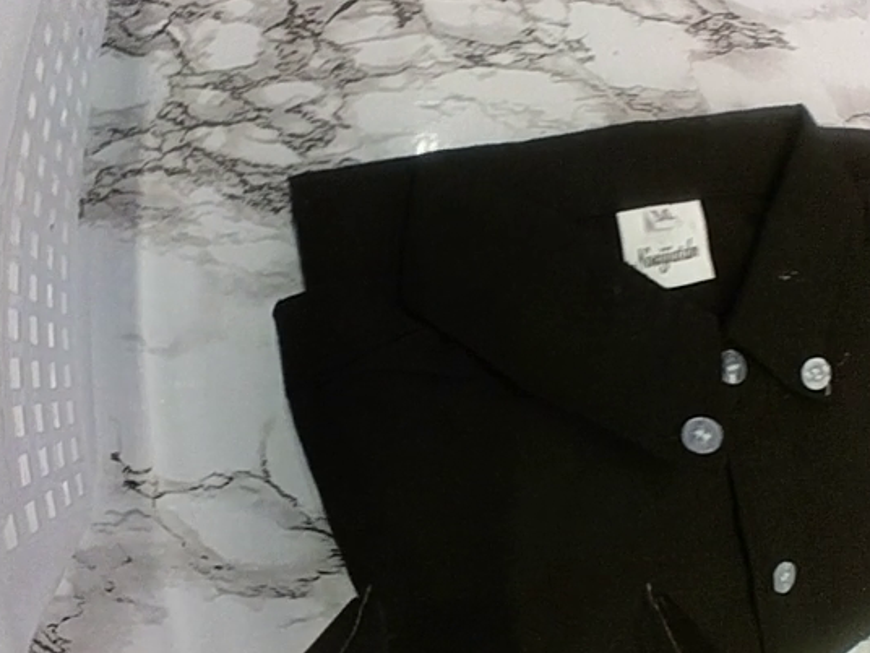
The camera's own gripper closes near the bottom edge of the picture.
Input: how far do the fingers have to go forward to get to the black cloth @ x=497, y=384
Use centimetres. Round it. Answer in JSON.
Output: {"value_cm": 7}
